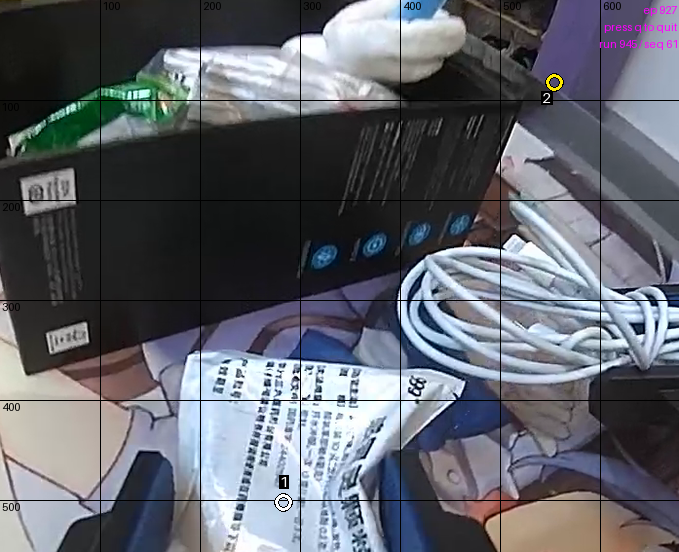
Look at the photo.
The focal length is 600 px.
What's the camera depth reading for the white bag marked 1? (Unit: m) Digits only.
0.113
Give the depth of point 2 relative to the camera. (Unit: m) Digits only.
1.412
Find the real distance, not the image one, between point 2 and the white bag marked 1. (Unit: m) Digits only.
1.518
